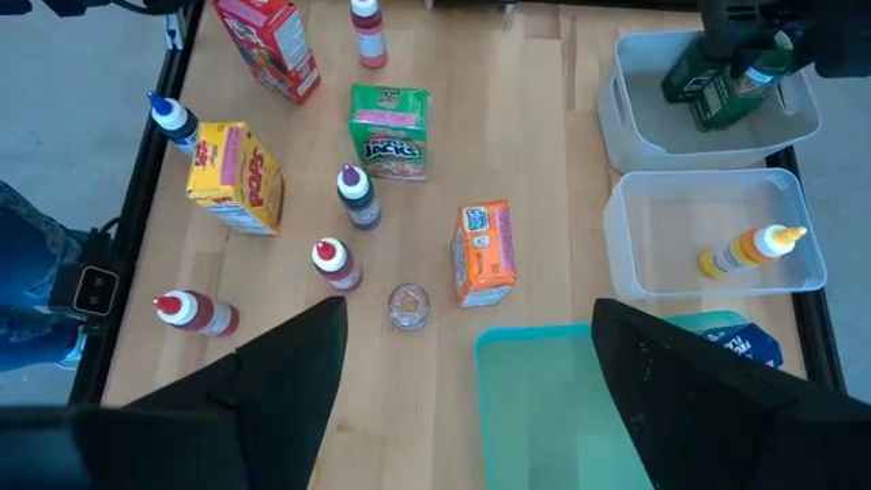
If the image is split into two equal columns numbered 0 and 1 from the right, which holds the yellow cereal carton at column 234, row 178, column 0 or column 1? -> column 1
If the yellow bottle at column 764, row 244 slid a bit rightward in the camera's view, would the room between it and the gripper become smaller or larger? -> larger
